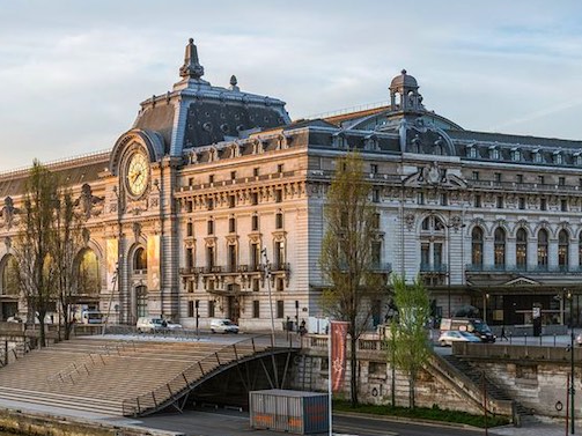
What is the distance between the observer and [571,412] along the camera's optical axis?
69.0 meters

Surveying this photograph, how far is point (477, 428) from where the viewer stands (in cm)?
6857

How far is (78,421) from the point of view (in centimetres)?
7378

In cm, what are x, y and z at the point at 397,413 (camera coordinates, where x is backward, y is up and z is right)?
(-7491, -1145, 623)

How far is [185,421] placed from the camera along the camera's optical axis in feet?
245

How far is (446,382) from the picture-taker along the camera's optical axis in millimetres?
74300

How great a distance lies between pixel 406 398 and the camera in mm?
77368

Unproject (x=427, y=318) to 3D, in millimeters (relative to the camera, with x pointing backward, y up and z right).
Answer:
(-74972, -5896, 7991)

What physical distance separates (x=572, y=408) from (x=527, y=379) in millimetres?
4421

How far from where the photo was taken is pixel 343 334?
62.4m

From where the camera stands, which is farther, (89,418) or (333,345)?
(89,418)

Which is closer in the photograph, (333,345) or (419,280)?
(333,345)

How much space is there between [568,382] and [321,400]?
44.1 feet

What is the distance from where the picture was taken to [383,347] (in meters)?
79.9

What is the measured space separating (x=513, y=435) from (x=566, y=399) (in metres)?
3.80

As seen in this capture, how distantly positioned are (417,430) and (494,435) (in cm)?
466

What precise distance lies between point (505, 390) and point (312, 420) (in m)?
12.0

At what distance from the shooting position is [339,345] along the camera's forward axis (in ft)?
204

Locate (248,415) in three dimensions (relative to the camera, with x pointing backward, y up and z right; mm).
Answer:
(-78170, -12129, -2624)

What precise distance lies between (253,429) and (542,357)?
54.2 feet
